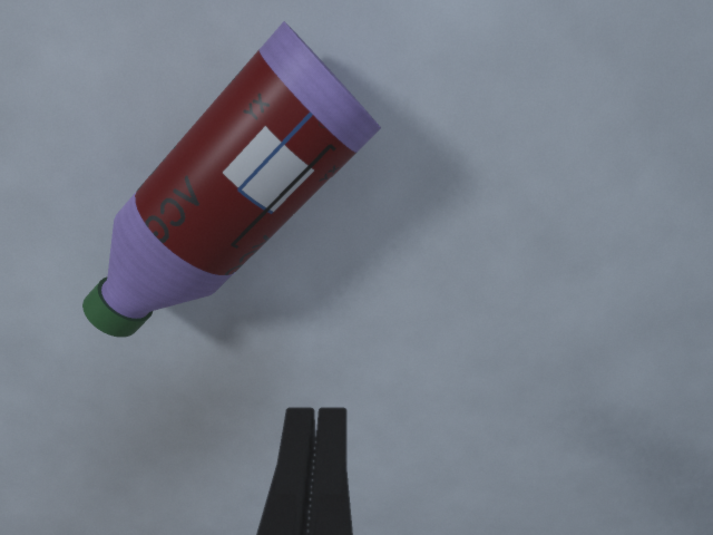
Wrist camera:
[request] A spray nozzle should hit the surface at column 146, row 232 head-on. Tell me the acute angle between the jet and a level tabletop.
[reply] about 64°
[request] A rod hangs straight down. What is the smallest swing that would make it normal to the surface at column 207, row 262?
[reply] about 30°
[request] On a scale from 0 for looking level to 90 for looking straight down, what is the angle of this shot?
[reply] about 66°
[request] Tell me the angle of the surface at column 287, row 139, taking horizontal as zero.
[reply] about 6°
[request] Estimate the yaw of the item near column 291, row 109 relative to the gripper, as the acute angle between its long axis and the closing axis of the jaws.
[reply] about 44°
